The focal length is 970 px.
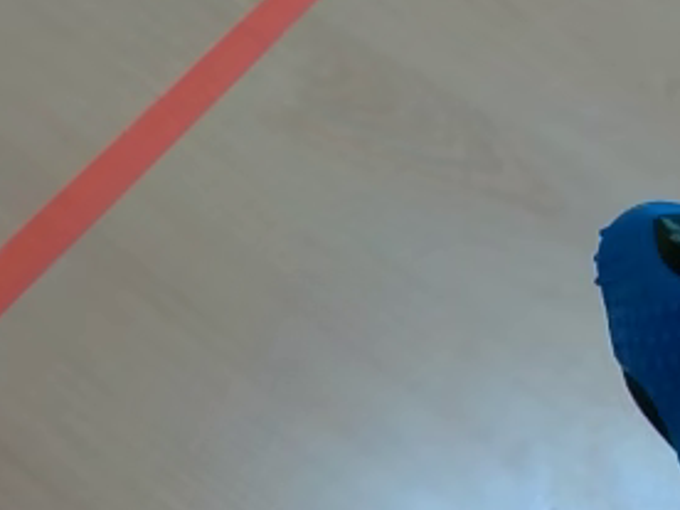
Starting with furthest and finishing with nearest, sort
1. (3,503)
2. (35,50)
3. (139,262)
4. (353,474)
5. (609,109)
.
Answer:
(609,109), (35,50), (139,262), (353,474), (3,503)

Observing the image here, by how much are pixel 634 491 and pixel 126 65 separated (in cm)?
27.7

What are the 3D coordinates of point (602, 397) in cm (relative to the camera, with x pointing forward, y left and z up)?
(38.4, -10.2, -5.6)

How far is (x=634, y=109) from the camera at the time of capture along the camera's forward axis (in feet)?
1.551

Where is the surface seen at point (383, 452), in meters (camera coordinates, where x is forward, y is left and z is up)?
(0.357, -0.015, -0.072)

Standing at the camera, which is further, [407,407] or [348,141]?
[348,141]

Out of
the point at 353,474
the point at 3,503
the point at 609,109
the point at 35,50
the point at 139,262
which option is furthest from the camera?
the point at 609,109

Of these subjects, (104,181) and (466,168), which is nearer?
(104,181)

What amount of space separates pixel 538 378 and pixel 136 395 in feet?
0.510

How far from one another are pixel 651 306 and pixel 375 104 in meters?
0.347

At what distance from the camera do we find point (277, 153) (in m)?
0.419

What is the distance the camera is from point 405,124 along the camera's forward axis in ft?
1.447

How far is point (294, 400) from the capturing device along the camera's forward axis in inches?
14.22

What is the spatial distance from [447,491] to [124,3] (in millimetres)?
267

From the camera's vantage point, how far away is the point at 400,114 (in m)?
0.444

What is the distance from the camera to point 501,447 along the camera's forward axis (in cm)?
36.6

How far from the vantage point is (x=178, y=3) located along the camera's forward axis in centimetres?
45.7

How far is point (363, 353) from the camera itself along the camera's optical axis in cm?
37.6

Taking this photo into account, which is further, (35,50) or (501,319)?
(35,50)

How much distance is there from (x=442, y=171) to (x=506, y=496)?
146mm

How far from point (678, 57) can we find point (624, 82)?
0.133 ft

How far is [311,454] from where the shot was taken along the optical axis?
35.1cm

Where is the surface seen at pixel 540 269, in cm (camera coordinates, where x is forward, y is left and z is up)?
(41.3, -8.4, -0.6)
